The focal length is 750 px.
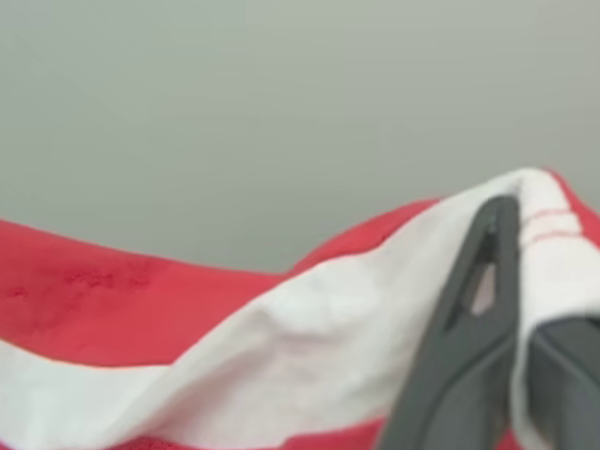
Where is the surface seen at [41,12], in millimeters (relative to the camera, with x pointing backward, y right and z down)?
(-836, -250, -216)

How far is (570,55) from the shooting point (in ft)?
1.744

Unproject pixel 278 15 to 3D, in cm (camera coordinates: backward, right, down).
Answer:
(-66.9, -1.8, -18.3)

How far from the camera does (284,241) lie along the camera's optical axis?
0.866 meters

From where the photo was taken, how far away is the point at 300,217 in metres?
0.823

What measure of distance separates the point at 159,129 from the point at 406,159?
0.290 metres

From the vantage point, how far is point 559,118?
22.56 inches

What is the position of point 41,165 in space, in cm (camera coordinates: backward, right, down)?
(-101.8, -29.9, -7.5)

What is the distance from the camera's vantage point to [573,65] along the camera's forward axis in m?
0.537

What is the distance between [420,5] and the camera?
58.0 cm

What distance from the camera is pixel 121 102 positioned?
0.858m

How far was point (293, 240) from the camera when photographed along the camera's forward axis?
0.854m

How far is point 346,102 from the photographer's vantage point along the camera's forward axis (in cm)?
68.7
